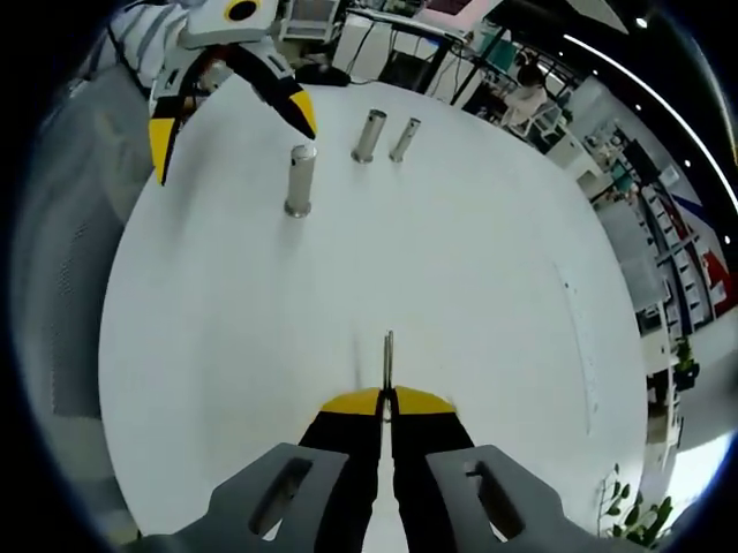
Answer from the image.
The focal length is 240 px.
Tell me the distance from the viewpoint to pixel (x=531, y=179). No need to be exact.
Answer:
Roughly 44 cm from the viewpoint.
What's the z-distance of pixel (x=230, y=196) from the camera? No need to be exact.
Answer:
Its depth is about 19 cm.
Pixel (x=531, y=179) and pixel (x=516, y=361): distance? No need to be exact.
Answer:
They're about 43 cm apart.
Is pixel (x=444, y=176) or is pixel (x=543, y=388) the farther one from the camera?
Answer:
Pixel (x=444, y=176), by depth.
What's the camera depth reading for pixel (x=447, y=296)? No need to be exact.
Answer:
Maybe 22 cm.
Next: pixel (x=516, y=361) or pixel (x=333, y=293), which is closer to the camera?
Answer:
That would be pixel (x=333, y=293).
Calculate the distance from pixel (x=333, y=293) to pixel (x=447, y=296). No need to be exact.
Answer:
~10 cm
